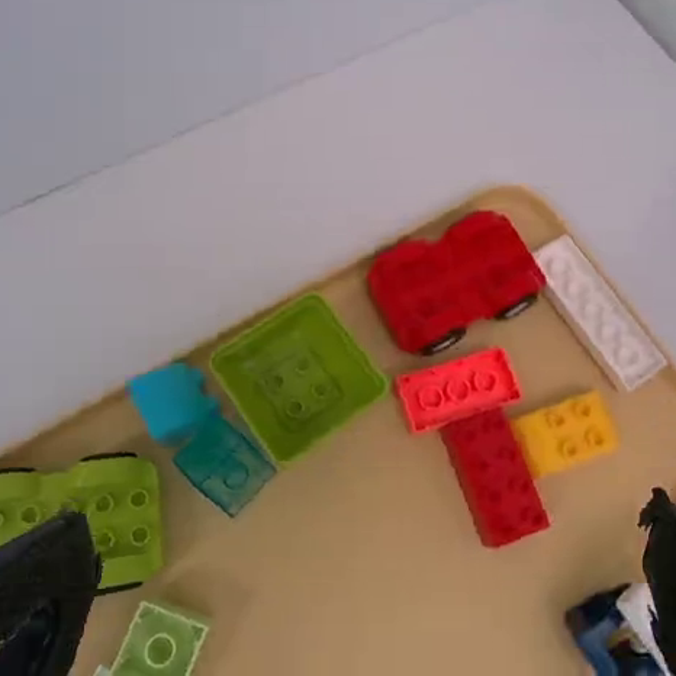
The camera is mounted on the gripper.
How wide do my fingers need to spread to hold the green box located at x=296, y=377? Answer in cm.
6.4 cm

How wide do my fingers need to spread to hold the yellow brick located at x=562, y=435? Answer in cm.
3.2 cm

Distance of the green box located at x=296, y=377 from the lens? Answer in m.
0.295 m

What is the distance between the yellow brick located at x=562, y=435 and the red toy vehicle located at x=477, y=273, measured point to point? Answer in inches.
3.9 in

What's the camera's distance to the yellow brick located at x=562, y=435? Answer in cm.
29.9 cm

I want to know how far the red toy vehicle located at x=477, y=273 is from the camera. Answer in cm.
31.8 cm

